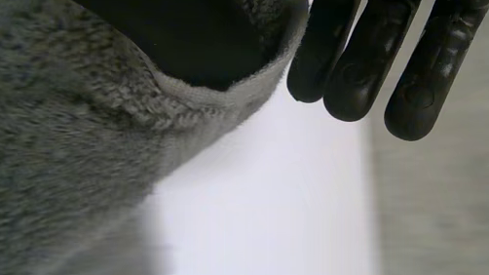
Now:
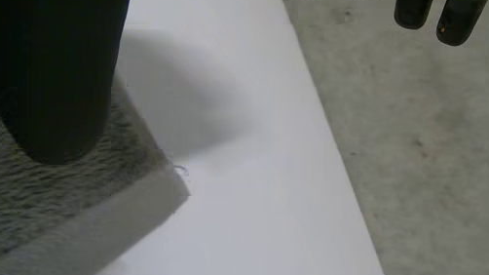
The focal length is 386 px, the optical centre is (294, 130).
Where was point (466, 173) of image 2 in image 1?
[488, 267]
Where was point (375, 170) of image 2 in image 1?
[401, 236]
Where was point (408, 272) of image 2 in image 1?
out of view
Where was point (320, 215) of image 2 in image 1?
[336, 267]
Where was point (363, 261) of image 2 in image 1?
out of view
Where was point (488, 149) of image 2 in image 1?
out of view
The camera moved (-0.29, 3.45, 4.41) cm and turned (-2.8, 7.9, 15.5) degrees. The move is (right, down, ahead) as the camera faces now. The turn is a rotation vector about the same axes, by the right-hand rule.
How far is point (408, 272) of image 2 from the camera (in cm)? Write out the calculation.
Same point in image 1: out of view, so can't triangulate
Estimated depth ≈ 55.2 cm
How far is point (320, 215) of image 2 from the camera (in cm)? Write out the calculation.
Same point in image 1: (336, 267)
Lens distortion: small
Without the rotation = (336, 267) rotated by (2.8, -7.9, -15.5) degrees = (315, 236)
Shift in y = 236 − 215 = 21 px
Pixels from centre = 236 − 130 = 106 px
Depth = (focal length × move down − pixels from centre × move ahead) ÷ shift = (386 × 3.45 − 106 × 4.41) ÷ 21 = (1331.7 − 467.46) ÷ 21 = 864.24 ÷ 21 = 41.2 cm
